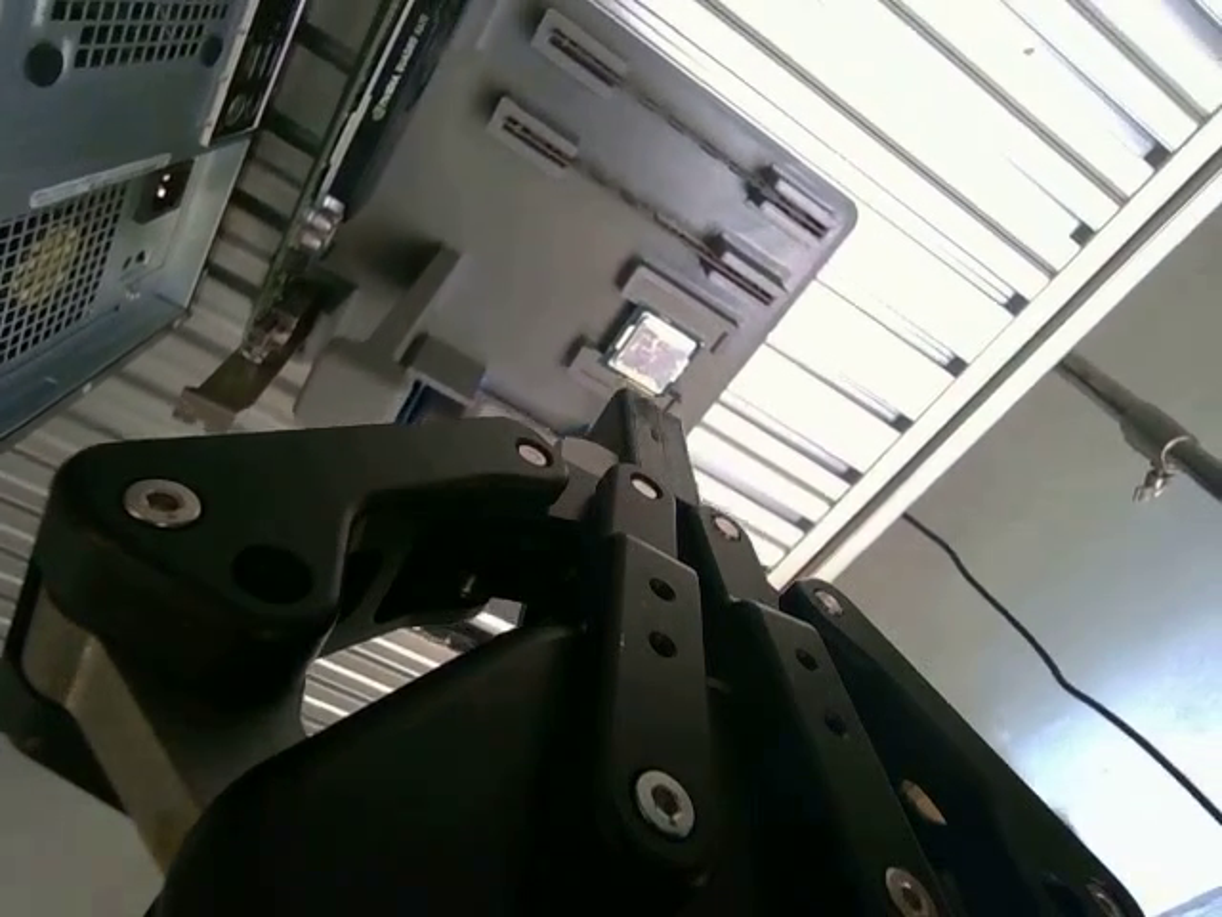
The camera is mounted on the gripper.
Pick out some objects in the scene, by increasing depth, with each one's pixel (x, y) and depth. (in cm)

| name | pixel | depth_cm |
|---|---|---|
| metal computer case | [94, 92] | 19.9 |
| metal computer case | [88, 279] | 28.8 |
| silver CPU chip | [650, 352] | 35.6 |
| gray metal pole | [1169, 446] | 48.4 |

